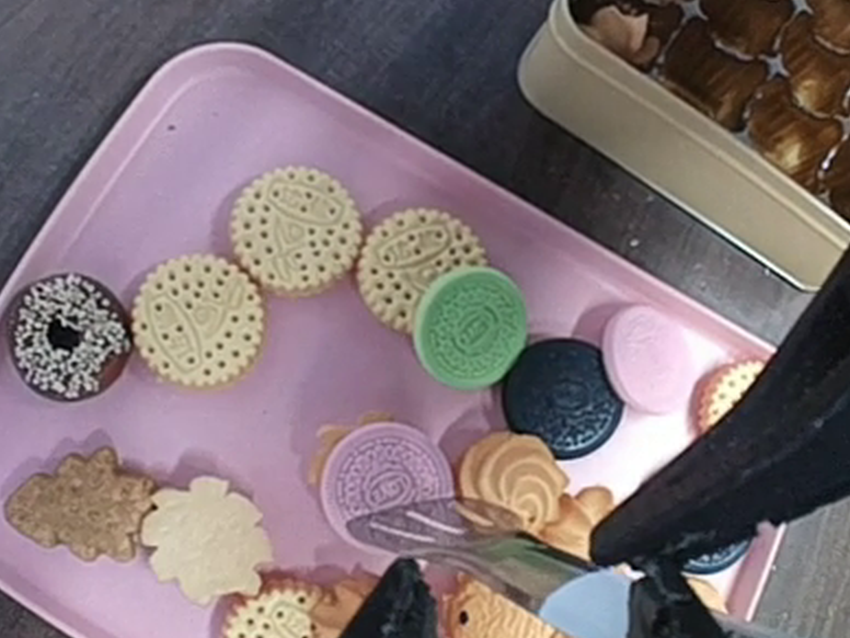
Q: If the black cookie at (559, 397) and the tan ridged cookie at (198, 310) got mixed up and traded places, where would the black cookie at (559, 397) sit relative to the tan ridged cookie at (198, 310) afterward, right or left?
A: Left.
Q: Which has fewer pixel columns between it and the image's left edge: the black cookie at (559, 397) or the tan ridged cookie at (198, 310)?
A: The tan ridged cookie.
